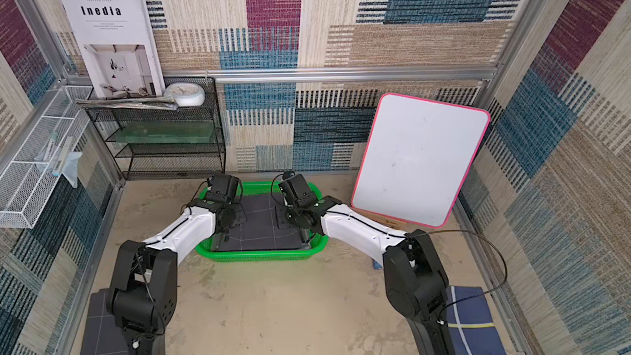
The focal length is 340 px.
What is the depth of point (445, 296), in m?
0.60
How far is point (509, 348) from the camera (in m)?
0.85
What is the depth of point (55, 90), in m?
0.90
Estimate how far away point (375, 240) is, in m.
0.61
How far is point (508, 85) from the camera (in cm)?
94.3
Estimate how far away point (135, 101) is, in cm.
81.1
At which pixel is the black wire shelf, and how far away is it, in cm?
(185, 142), 94.8 cm
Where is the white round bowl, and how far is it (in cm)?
(185, 94), 91.0 cm
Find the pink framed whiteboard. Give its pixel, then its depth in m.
(420, 150), 0.940 m
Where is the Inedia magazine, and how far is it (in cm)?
(124, 63), 84.6 cm
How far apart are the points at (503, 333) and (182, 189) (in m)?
1.04
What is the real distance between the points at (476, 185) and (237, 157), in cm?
79.2
